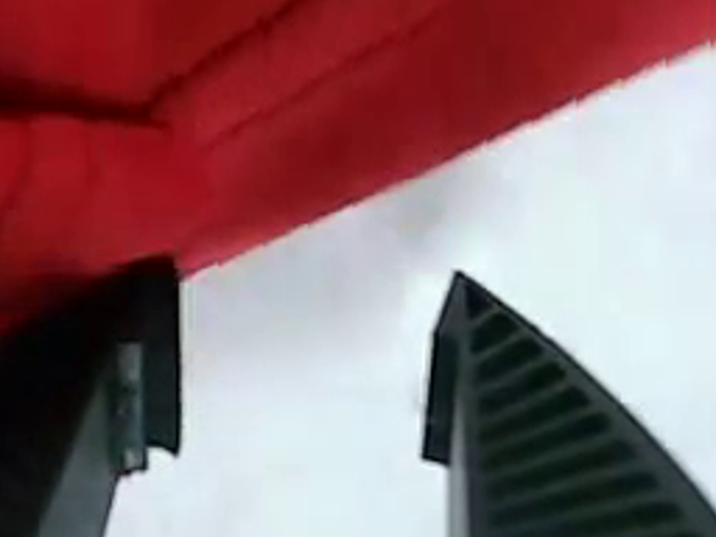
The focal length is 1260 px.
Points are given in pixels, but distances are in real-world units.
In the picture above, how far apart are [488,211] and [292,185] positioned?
0.066ft

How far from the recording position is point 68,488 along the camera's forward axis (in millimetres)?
102

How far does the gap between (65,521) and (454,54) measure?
5.6 centimetres

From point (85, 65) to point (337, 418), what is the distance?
49 millimetres

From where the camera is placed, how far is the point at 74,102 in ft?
0.425

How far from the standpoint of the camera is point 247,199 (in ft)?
0.432

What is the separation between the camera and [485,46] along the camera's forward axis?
122mm

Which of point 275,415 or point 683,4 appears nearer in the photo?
point 683,4

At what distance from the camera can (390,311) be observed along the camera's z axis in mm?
138

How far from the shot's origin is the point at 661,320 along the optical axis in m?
0.138

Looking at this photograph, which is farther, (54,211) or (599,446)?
(54,211)

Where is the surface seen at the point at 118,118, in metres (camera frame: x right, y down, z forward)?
(-0.025, -0.016, 0.131)

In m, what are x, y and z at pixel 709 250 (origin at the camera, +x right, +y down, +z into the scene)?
(0.036, -0.002, 0.133)

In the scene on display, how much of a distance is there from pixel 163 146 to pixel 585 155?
4.3cm

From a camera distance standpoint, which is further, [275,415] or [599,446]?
[275,415]

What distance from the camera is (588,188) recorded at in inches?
5.10

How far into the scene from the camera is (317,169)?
129 mm

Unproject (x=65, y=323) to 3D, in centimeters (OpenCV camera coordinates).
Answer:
(-2.8, 0.5, 12.1)

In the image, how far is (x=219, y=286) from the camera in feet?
0.449

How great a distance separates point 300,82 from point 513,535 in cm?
5.2
